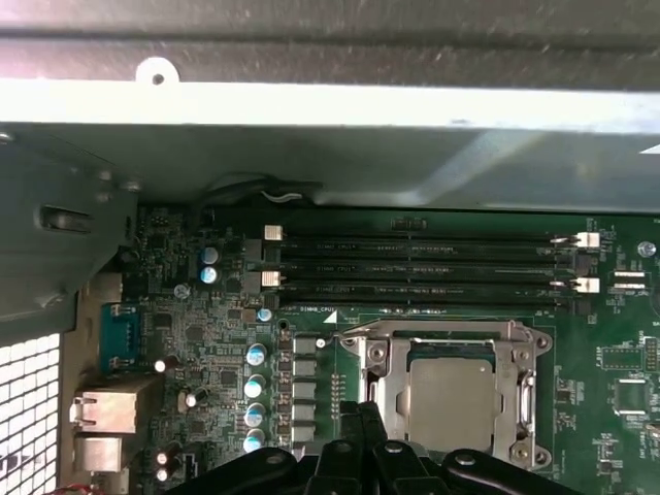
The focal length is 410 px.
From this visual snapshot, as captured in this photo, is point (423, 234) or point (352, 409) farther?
point (423, 234)

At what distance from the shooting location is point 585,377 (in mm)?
199

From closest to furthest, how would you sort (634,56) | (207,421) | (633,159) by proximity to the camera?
(634,56) < (633,159) < (207,421)

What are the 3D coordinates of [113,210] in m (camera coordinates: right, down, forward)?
(-0.077, -0.015, 0.146)

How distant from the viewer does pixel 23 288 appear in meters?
0.115

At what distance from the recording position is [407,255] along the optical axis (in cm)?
19.7

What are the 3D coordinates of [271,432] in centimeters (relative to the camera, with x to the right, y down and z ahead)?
(-2.8, 8.7, 19.7)

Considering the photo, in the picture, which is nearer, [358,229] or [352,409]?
[352,409]

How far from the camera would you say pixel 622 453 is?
0.198 meters

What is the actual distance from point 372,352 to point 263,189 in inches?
3.52

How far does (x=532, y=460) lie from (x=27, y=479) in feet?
0.695

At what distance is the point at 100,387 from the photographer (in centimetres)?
17.3

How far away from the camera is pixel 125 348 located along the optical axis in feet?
0.627

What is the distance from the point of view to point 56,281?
0.415 ft

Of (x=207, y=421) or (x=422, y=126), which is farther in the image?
(x=207, y=421)

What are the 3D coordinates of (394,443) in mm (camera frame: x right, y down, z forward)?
(18, 52, 111)

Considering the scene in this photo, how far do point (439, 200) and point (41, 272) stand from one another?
0.485 ft

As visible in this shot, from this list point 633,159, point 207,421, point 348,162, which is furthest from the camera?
point 207,421

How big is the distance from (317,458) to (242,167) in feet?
0.316

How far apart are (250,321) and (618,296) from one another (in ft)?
0.595

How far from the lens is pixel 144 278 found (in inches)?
7.73

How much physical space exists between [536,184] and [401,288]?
3.09 inches

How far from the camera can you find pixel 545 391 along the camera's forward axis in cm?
19.8
